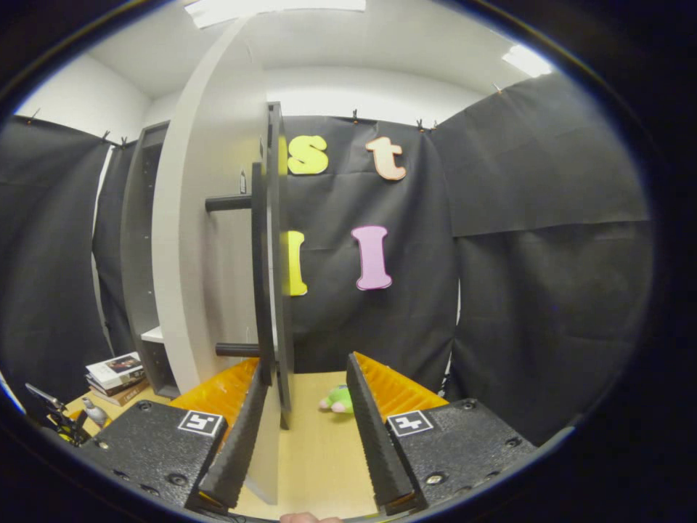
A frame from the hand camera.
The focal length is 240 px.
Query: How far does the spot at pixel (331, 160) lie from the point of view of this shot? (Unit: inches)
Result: Approximately 40.5 in.
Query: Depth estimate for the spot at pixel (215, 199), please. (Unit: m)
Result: Approximately 0.118 m.
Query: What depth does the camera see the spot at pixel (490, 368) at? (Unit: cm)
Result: Approximately 82.9 cm.
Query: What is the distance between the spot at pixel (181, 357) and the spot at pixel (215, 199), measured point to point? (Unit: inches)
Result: Approximately 4.1 in.
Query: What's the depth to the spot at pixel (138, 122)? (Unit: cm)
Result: Approximately 93.9 cm.
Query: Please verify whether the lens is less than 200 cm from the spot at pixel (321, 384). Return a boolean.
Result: True
